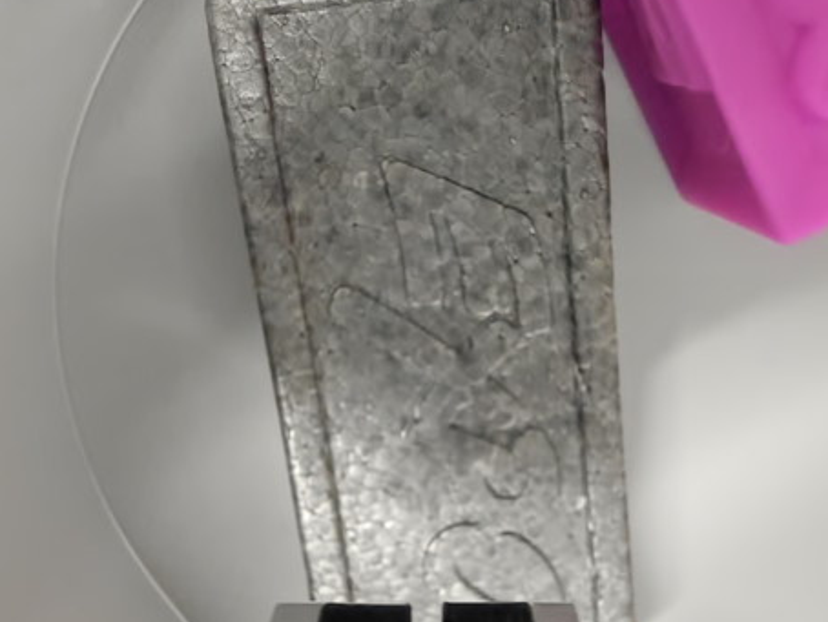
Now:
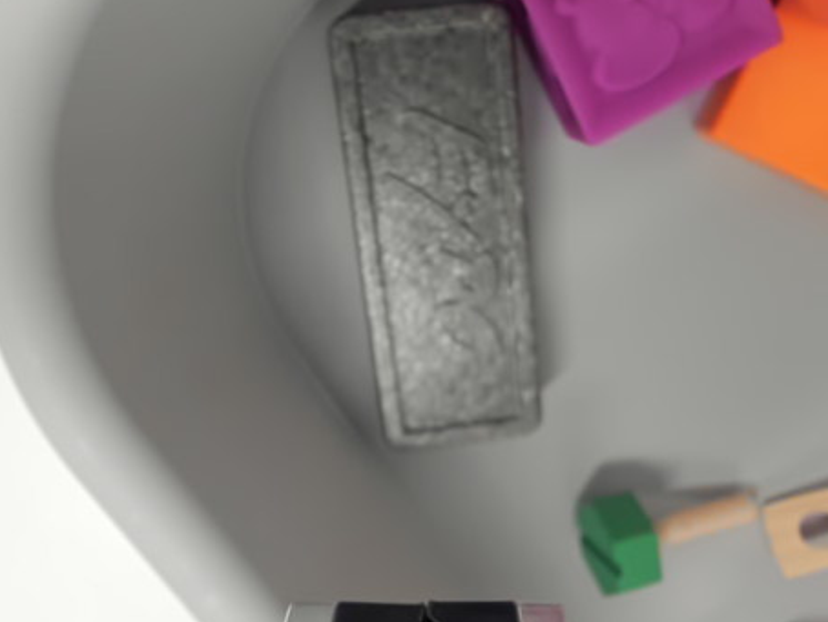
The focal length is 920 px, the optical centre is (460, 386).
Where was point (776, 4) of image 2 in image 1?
out of view
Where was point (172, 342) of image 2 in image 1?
out of view
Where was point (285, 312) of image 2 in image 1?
[160, 526]
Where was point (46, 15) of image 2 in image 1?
out of view
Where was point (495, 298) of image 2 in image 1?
[553, 513]
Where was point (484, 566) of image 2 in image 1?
out of view
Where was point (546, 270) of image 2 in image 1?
[638, 438]
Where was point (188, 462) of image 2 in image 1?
out of view
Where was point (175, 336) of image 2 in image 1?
out of view
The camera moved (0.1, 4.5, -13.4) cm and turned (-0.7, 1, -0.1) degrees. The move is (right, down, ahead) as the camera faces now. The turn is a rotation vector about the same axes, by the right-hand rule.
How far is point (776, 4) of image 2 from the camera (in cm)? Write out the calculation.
Same point in image 1: out of view, so can't triangulate
Estimated depth ≈ 25.8 cm
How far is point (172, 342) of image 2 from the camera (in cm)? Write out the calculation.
Same point in image 1: out of view, so can't triangulate
Estimated depth ≈ 22.7 cm
